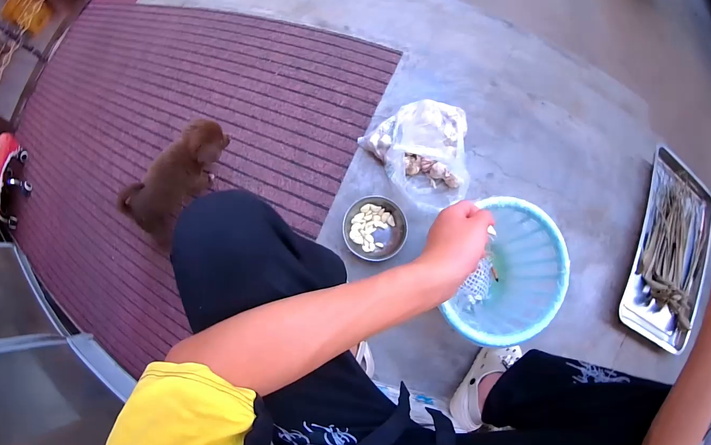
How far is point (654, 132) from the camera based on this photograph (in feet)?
2.915

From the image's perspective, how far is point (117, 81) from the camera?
92.9 cm

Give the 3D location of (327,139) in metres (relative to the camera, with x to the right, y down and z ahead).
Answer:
(-0.071, -0.208, 0.802)

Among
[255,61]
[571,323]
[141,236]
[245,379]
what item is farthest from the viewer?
[255,61]

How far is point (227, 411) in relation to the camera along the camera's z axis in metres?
0.183

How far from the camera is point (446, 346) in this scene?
695mm

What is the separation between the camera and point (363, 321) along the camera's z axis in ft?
0.838

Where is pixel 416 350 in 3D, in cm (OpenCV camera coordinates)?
(13.6, 29.2, 69.6)

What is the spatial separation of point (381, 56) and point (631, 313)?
1.017 meters

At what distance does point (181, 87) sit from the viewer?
0.877m

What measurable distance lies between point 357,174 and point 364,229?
0.456 ft

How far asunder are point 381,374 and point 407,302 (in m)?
0.529

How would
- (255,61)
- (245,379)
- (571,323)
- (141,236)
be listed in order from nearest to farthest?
(245,379), (571,323), (141,236), (255,61)

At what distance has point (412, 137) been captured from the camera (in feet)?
2.179

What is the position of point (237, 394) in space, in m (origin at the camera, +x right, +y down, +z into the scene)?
(-0.087, 0.126, 0.205)

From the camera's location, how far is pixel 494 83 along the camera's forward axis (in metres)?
0.795

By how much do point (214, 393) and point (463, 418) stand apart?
532mm

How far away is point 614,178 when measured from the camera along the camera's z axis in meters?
0.716

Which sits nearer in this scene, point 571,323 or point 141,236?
point 571,323

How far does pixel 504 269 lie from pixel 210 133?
699 millimetres

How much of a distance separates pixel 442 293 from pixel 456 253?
0.129 ft

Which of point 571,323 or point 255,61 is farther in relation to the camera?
point 255,61
